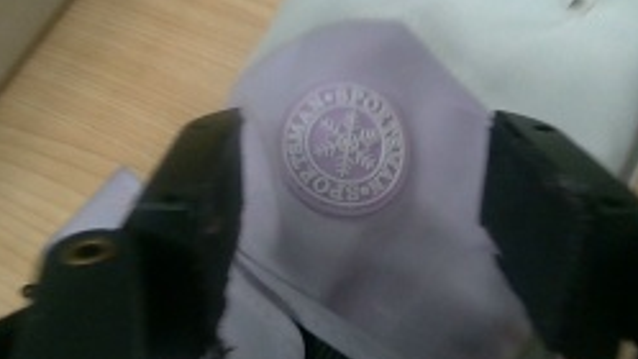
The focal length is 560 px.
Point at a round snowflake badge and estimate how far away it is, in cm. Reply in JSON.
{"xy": [344, 150], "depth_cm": 12.7}
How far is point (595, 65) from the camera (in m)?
0.118
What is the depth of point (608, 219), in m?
0.067
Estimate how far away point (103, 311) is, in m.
0.057
